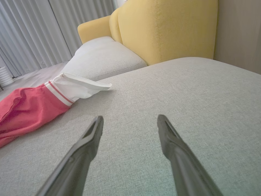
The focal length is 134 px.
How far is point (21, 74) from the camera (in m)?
3.559
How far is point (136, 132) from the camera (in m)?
0.226
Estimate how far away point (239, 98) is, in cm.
24.2
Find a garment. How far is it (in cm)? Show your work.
Pixel: (16, 114)
Opposite edges: (15, 89), (34, 130)
Apparent size = sqrt((34 - 15)^2 + (130 - 89)^2) = 45 px
Real size ≈ 9.4 cm
Distance from the camera = focal length * real size / apparent size = 134 * 9.4 / 45 = 28.0 cm
